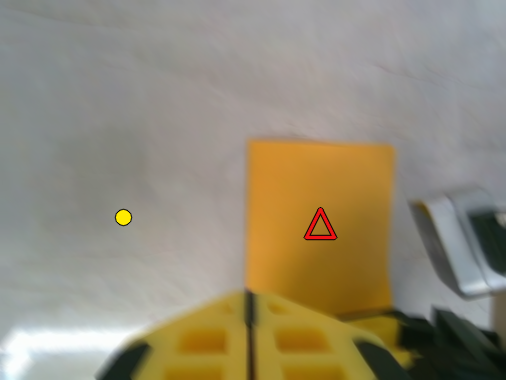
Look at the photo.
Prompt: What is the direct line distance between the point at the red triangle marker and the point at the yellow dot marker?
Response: 10.0 cm

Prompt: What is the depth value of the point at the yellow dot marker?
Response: 12.9 cm

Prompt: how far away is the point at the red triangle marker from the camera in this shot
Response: 16.9 cm

